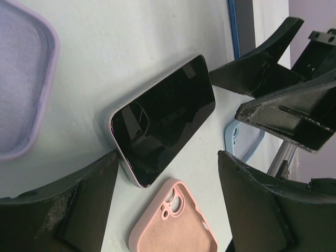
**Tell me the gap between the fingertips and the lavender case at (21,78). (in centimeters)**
9.7

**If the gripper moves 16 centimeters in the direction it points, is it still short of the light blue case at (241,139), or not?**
no

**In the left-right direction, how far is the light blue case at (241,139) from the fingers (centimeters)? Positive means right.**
12.1

